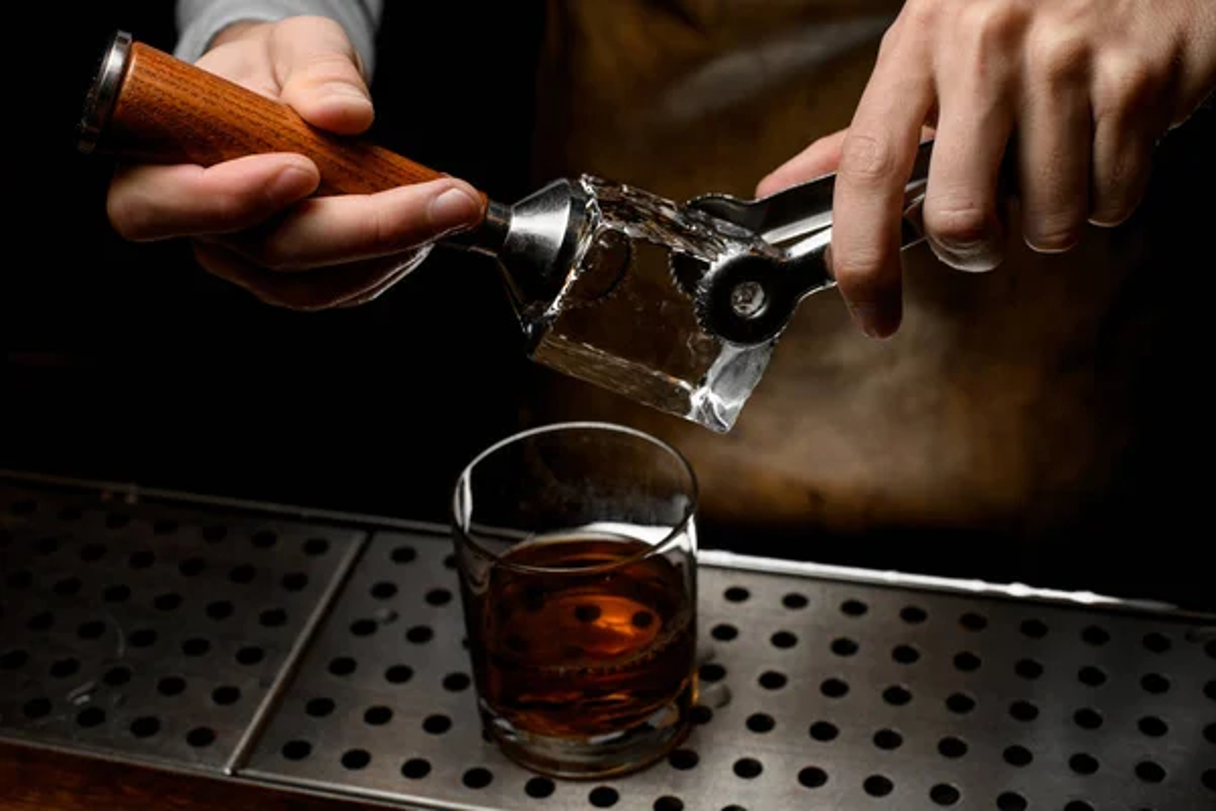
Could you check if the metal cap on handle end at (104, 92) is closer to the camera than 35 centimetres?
No.
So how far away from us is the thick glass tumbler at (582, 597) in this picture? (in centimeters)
79.6 centimetres.
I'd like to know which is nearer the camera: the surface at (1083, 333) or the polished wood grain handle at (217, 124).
The polished wood grain handle at (217, 124).
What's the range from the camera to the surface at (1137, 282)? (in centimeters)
97.2 centimetres.
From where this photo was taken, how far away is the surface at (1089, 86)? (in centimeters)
74.2 centimetres.
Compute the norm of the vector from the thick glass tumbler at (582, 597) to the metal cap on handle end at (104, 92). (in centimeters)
22.6 centimetres.
